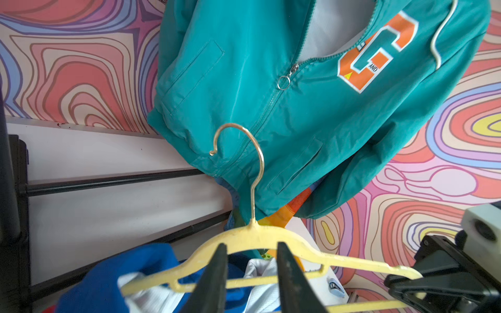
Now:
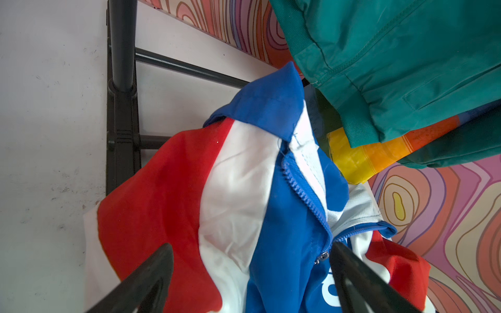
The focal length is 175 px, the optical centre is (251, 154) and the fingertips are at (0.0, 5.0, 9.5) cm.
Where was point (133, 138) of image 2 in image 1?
[21, 295]
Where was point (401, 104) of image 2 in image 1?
[267, 192]
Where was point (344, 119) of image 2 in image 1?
[240, 201]
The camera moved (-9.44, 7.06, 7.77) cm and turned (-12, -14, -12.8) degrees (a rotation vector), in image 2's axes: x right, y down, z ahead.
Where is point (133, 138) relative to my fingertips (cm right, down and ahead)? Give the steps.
Match in image 1: (21, 295)
Lens distortion: small, but non-square pixels can throw off triangulation
Depth: about 23.8 cm
Right of the camera: about -16.0 cm
Down from the camera: about -2.0 cm
From the fingertips = (right, down, depth) - fingertips = (-16.0, -2.0, 23.8) - (0.0, 5.0, 9.5) = (-16.0, -7.0, 14.3) cm
Would closing now pinch that exact spot? no
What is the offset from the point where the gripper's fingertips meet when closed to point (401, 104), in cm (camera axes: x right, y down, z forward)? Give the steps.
Match in image 1: (267, 192)
Lens distortion: small
With the camera's turn undone = (267, 192) rotated by (12, 14, 12.8) degrees = (306, 163)
Parallax in x = 306 - 401 = -95 px
Pixels from centre = 306 - 251 = 55 px
Depth = (focal length * move right - pixels from centre * move ahead) / parallax = (175 * (-9.44) - 55 * 7.77) / (-95) = (-1652 - 427.35) / (-95) = -2079.35 / (-95) = 21.9 cm
Right of the camera: about 18.8 cm
Down from the camera: about -5.8 cm
From the fingertips = (right, down, depth) - fingertips = (18.8, -5.8, 21.9) - (0.0, 5.0, 9.5) = (18.8, -10.8, 12.4) cm
Would closing now pinch that exact spot? no
